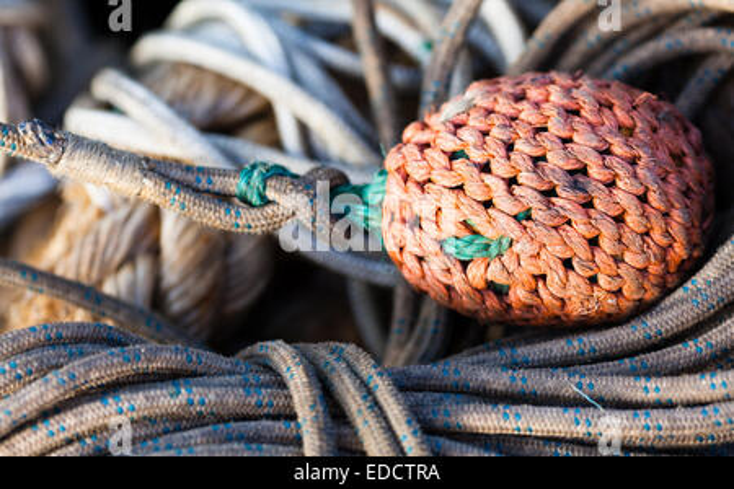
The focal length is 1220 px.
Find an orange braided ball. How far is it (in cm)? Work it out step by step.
Location: (548, 201)
Opposite edges: (385, 211), (711, 191)
Apparent size = sqrt((711 - 385)^2 + (211 - 191)^2) = 327 px
True size ≈ 12.5 cm
Depth = focal length * true size / apparent size = 1220 * 12.5 / 327 = 46.6 cm
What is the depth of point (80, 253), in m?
0.577
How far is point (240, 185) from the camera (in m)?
0.491
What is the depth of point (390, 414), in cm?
43.5
